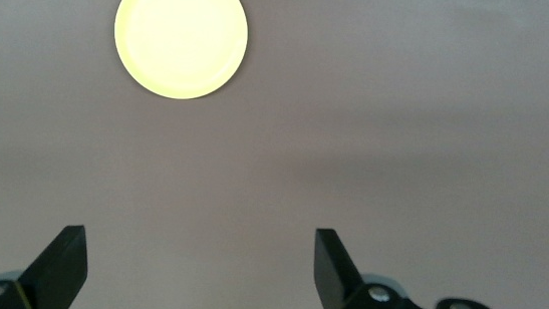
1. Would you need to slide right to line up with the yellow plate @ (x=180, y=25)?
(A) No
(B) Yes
(A) No
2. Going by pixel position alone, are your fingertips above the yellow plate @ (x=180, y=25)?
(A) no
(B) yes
(A) no
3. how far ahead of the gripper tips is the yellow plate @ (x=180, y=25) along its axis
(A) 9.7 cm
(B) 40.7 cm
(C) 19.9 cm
(B) 40.7 cm
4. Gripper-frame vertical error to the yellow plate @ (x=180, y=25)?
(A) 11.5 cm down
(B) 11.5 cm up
(B) 11.5 cm up
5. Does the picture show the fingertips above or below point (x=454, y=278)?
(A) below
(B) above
(B) above
